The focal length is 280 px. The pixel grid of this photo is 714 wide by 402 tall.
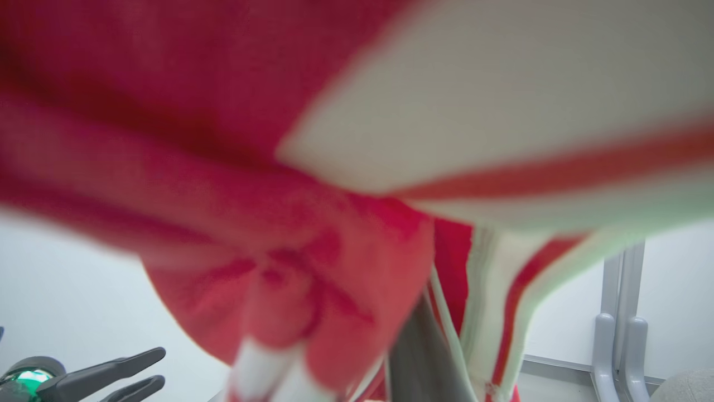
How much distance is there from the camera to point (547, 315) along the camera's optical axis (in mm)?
720

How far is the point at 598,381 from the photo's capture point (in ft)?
2.09

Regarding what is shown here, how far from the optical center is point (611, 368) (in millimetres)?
645

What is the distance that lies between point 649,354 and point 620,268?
0.731 ft

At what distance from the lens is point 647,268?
60.3 cm

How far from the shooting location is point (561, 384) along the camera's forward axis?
0.73 meters

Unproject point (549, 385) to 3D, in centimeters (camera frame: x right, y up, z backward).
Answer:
(53.7, -51.8, -73.2)

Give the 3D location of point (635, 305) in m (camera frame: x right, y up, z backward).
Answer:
(0.668, -0.254, -0.621)

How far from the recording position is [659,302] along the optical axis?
1.962ft

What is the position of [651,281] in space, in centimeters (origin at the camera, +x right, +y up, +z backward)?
(68.7, -19.3, -60.2)

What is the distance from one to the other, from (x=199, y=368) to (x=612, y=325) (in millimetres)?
1052

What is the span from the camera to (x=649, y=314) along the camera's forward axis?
2.001ft

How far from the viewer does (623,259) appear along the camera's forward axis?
62.8cm

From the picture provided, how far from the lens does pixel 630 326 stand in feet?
2.04
